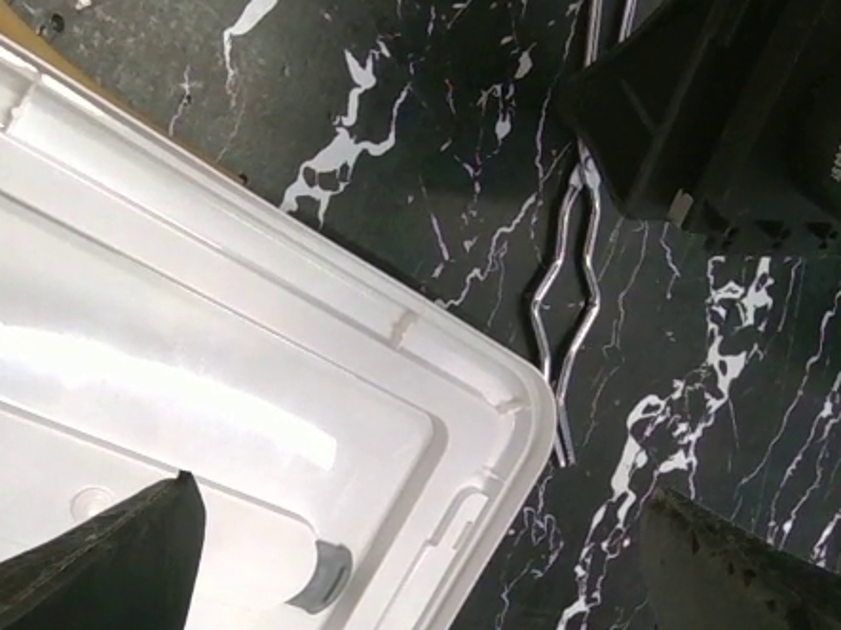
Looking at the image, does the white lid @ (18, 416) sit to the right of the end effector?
Nope
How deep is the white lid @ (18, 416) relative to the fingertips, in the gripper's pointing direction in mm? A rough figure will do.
~68 mm
